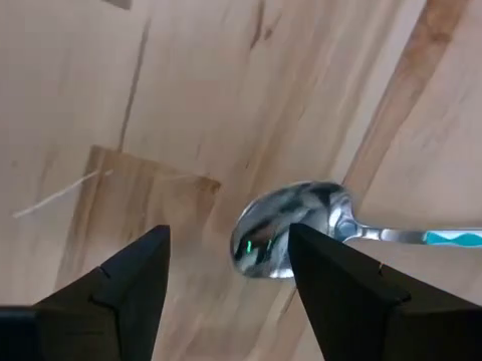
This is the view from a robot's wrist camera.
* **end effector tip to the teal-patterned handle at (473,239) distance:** 4.1 in
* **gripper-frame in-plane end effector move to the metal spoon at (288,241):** 0.7 in to the right, then 0.0 in down
